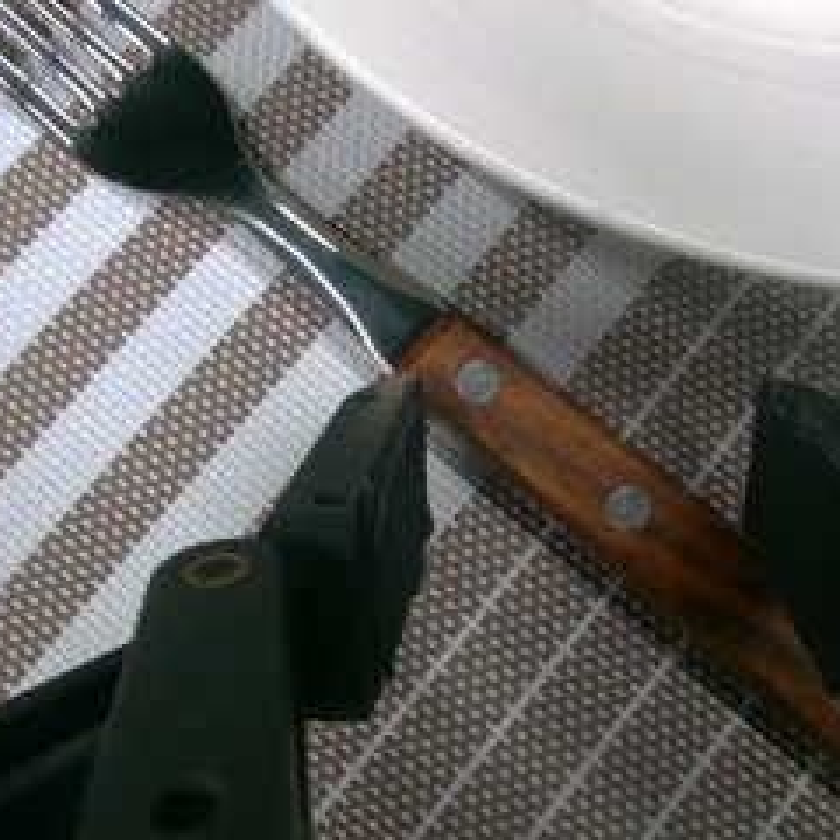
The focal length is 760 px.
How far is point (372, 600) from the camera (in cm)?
7.2
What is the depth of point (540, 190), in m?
0.086
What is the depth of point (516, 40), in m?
0.093
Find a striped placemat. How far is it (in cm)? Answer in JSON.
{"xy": [71, 376], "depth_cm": 11.7}
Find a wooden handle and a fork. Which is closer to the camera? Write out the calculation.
Wooden handle: pixel (680, 558), depth: about 9.2 cm
Fork: pixel (134, 113), depth: about 12.0 cm
Depths: 9.2 < 12.0
Answer: wooden handle
